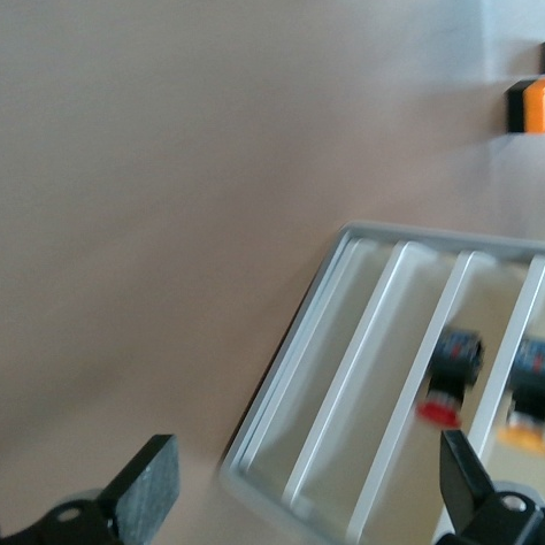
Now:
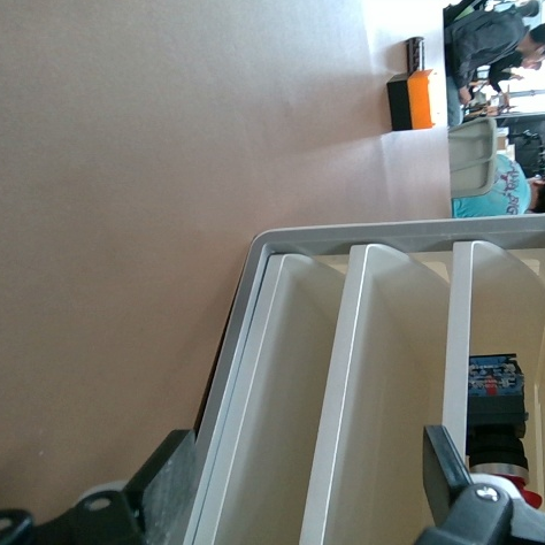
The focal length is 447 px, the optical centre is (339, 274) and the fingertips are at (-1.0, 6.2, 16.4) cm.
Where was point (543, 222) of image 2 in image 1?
[522, 246]
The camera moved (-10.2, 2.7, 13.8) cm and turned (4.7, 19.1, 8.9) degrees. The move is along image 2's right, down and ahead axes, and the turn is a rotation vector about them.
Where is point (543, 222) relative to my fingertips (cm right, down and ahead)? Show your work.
Match in image 1: (522, 246)
Lens distortion: small
Corrected for the turn = (522, 246) rotated by (-4.7, -19.1, -8.9) degrees = (361, 269)
Disparity in x = 361 − 543 = -182 px
Pixels from centre = 361 − 339 = 22 px
Depth = (focal length × move right − pixels from centre × move ahead) / disparity = (447 × (-10.2) − 22 × 13.8) / (-182) = (-4559.4 − 303.6) / (-182) = -4863 / (-182) = 26.7 cm
Right of the camera = (x − centre x) × depth / focal length = (543 − 339) × 26.7 / 447 = 12.2 cm
Down from the camera = (y − centre y) × depth / focal length = (222 − 274) × 26.7 / 447 = -3.1 cm
Offset = (right, down, depth) − fingertips = (12.2, -3.1, 26.7) − (-1.0, 6.2, 16.4) = (13.2, -9.3, 10.3) cm
If I closed now, would that point be between the fingertips? no
